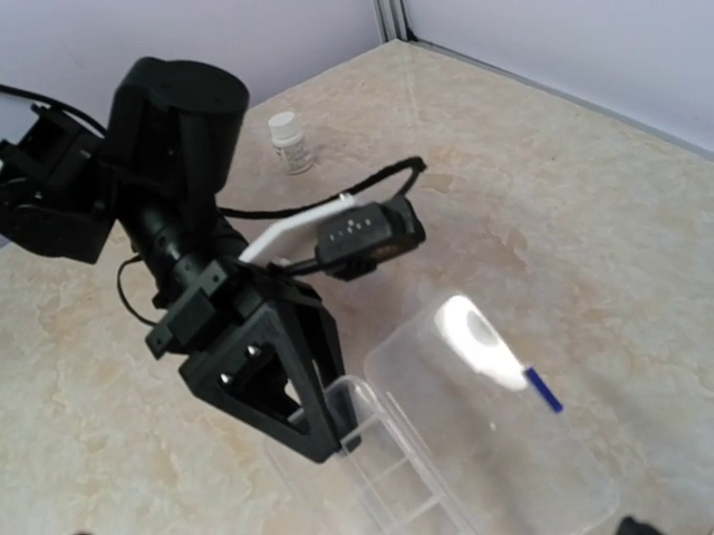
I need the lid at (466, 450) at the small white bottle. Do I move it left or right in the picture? left
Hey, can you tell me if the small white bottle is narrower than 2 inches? Yes
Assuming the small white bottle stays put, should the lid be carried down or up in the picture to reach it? up
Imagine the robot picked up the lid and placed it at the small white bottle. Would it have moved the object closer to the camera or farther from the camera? farther
